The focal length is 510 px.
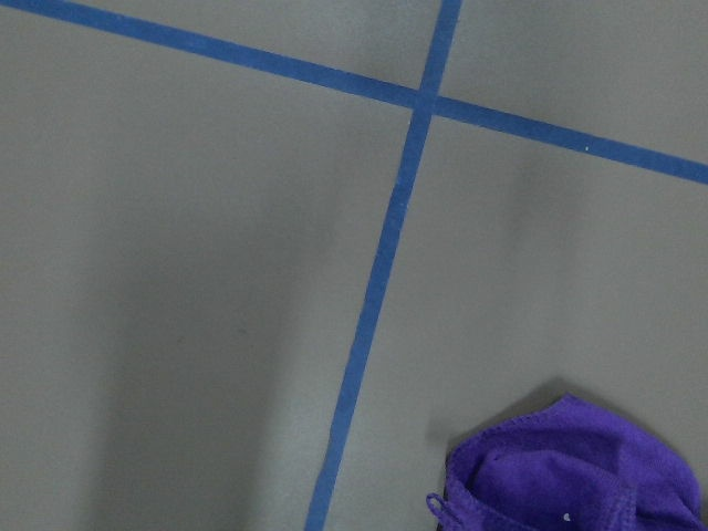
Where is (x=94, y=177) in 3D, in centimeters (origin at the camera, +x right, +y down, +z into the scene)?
(-13.3, -4.4, 26.0)

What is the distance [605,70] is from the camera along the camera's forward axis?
26.0cm

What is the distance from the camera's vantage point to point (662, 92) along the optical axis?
261mm

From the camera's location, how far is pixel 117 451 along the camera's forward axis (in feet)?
0.88

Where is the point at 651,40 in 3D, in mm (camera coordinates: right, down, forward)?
(150, -114, 259)

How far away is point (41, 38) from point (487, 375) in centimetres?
28.5

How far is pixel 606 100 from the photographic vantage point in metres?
0.26

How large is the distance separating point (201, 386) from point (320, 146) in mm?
139

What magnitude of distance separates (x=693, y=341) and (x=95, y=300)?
1.029ft

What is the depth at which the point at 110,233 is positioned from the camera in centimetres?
26.2

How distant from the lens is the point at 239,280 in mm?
264

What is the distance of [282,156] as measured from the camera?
260 mm

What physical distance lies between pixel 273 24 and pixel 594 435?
0.26 m

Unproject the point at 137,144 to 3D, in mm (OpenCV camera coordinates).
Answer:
(-110, -61, 259)

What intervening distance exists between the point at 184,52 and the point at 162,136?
0.142 feet

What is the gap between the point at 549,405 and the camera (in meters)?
0.27

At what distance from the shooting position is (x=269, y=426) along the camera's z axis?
26.8 centimetres

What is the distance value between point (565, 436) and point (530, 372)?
3.6cm
